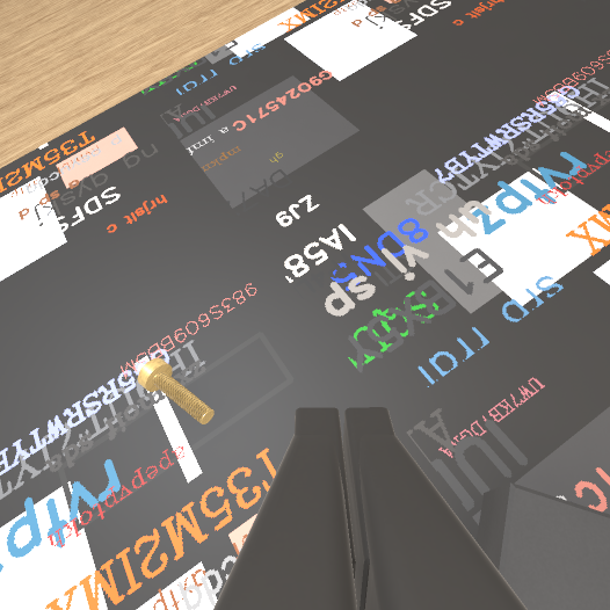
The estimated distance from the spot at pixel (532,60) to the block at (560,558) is 28.4 cm.
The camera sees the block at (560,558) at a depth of 11.1 cm.
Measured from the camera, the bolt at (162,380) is 19.5 cm away.
